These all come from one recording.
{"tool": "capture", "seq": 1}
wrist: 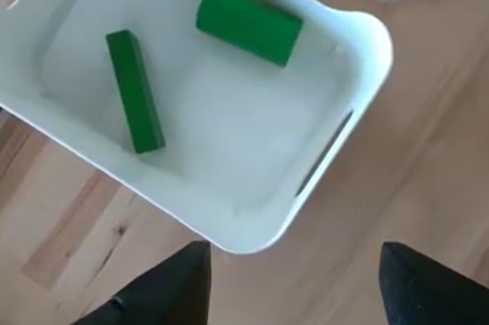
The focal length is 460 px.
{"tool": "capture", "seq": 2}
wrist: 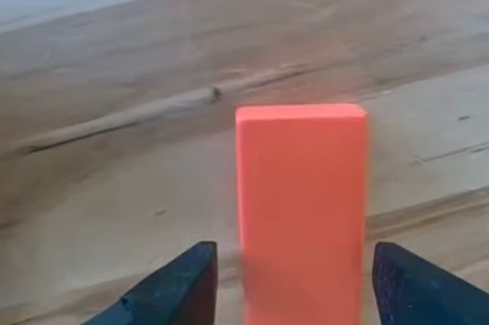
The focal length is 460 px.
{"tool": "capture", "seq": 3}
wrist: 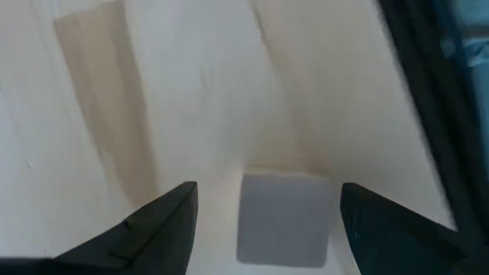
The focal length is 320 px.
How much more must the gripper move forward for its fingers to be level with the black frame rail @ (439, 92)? 41mm
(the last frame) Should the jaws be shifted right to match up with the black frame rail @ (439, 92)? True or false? true
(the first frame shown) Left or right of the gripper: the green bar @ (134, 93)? left
